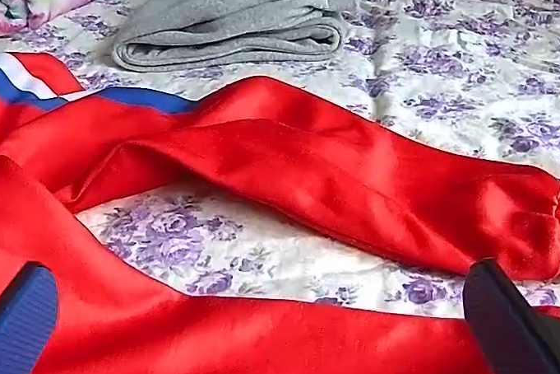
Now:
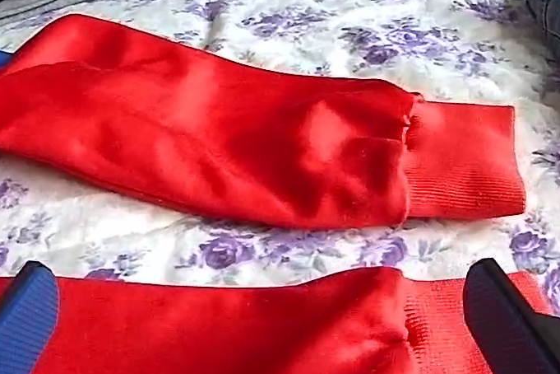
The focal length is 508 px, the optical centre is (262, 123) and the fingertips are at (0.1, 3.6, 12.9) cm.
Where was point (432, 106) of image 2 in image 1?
out of view
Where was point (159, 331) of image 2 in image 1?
[382, 348]
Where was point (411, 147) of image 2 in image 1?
out of view
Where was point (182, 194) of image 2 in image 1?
[392, 243]
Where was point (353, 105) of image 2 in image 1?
[514, 184]
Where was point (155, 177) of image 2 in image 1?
[371, 228]
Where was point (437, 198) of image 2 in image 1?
out of view
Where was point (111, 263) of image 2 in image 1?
[333, 293]
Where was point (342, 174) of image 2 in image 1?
[512, 238]
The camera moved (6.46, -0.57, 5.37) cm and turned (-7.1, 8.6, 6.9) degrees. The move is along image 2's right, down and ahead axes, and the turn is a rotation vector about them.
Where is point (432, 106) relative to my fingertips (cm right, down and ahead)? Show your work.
Match in image 1: out of view, so can't triangulate
Estimated depth ≈ 23.7 cm
Right of the camera ≈ 8.2 cm
Down from the camera ≈ -0.8 cm
From the fingertips = (right, down, depth) - fingertips = (8.2, -0.8, 23.7) - (0.1, 3.6, 12.9) = (8.1, -4.4, 10.8) cm
Between the fingers? no
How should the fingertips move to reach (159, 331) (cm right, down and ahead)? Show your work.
Match in image 1: (382, 348)
Lens distortion: too large to triangulate
Estimated depth ≈ 15.7 cm
Right of the camera ≈ -3.5 cm
Down from the camera ≈ 6.9 cm
From the fingertips = (right, down, depth) - fingertips = (-3.5, 6.9, 15.7) - (0.1, 3.6, 12.9) = (-3.6, 3.3, 2.8) cm
Between the fingers? no
